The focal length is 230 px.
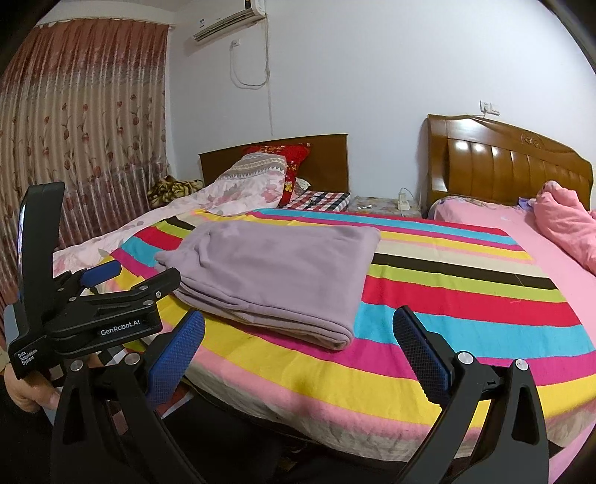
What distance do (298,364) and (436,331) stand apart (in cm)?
16.0

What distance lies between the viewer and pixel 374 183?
1.595 m

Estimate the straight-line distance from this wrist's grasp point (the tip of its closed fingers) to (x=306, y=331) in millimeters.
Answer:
98

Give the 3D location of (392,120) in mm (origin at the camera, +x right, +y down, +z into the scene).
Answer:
(642, -892, 1355)

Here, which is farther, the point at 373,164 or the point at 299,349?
the point at 373,164

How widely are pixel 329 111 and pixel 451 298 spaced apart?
5.349 ft

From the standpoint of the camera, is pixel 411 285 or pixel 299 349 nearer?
pixel 299 349

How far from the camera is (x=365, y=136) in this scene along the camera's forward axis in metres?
1.479

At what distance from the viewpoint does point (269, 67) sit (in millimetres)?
1468

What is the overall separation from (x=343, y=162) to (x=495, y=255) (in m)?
1.401

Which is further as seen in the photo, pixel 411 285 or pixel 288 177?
pixel 288 177

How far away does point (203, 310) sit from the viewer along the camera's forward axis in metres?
0.262

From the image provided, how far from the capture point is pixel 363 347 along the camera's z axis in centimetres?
21.7

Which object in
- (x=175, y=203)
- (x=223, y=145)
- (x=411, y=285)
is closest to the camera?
(x=411, y=285)

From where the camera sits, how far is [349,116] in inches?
57.25

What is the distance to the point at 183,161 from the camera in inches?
85.79

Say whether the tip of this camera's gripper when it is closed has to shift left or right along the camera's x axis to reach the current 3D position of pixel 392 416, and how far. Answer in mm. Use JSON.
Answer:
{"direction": "right", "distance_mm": 73}

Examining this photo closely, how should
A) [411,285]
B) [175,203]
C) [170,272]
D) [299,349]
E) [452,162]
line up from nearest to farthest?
[170,272], [299,349], [411,285], [452,162], [175,203]

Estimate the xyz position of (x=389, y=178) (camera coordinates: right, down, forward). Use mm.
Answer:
(642, -503, 1541)

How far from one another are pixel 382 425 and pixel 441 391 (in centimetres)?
11.7

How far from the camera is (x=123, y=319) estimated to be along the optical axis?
10.0cm

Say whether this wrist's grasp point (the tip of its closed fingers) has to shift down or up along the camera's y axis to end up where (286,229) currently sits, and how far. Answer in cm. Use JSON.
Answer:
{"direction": "up", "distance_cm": 6.9}

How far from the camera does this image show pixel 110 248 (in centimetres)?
69.4

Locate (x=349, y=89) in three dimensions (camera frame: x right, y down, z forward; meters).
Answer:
(0.358, -1.148, 1.363)

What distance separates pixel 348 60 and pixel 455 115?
0.866 meters

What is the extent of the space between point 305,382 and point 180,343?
140 millimetres

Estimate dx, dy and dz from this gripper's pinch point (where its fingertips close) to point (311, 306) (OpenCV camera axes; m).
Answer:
(0.010, 0.023, 0.098)
